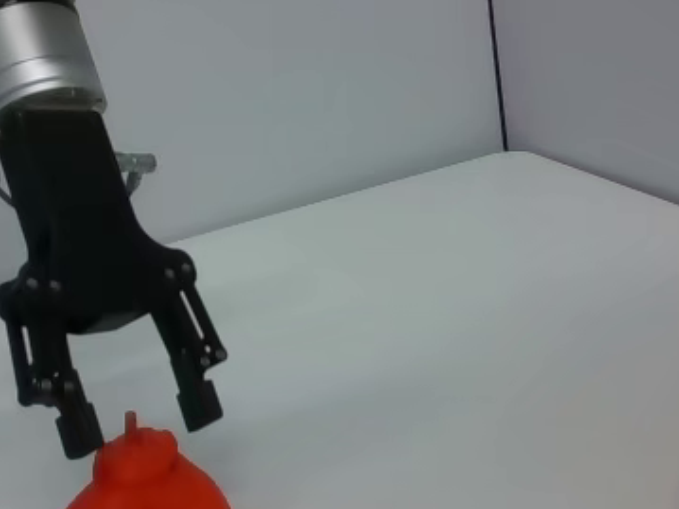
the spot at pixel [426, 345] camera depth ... 27 in
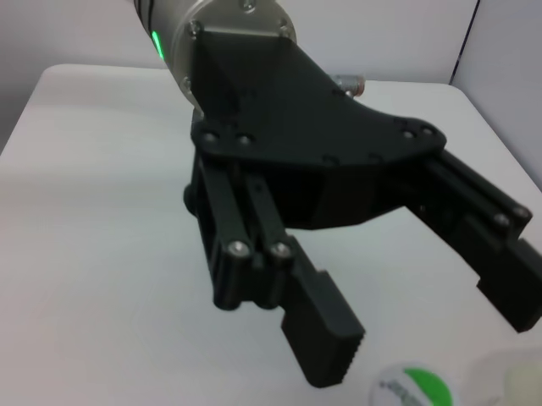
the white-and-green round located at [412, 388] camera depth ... 15 in
